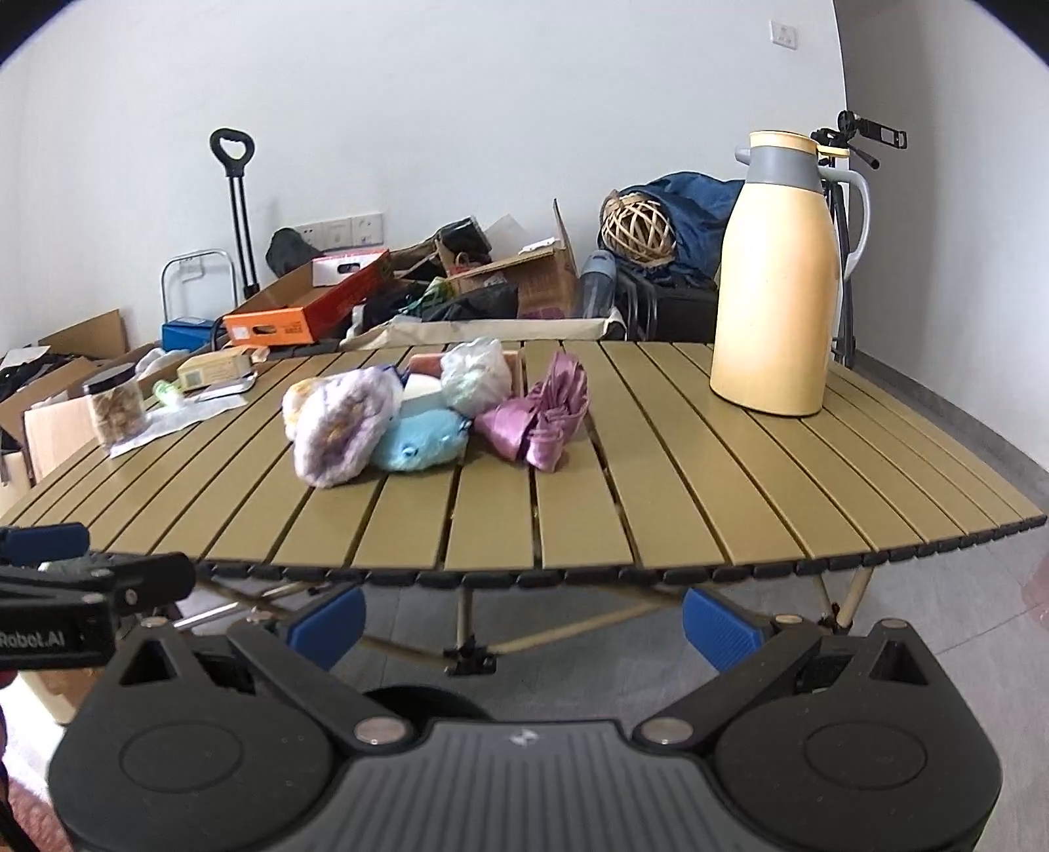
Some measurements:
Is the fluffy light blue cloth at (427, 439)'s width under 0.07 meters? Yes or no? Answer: Yes
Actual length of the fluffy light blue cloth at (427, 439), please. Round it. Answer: 0.08 meters
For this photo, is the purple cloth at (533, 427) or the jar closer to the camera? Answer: The purple cloth
